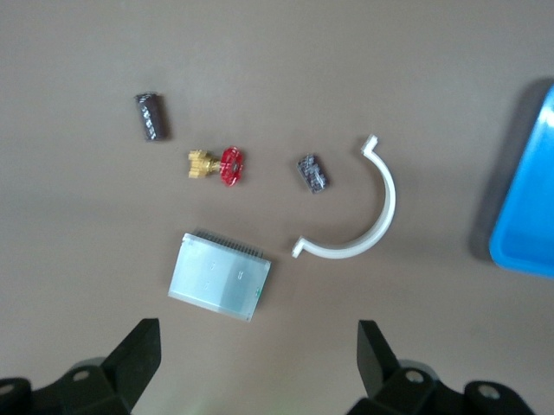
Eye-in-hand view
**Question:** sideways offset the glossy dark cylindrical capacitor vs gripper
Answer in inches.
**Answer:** left by 6.5

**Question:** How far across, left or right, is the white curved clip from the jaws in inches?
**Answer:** right by 5.5

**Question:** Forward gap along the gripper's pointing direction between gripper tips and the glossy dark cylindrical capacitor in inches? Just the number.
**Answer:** 11.8

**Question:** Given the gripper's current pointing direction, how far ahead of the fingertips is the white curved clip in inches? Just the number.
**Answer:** 12.6

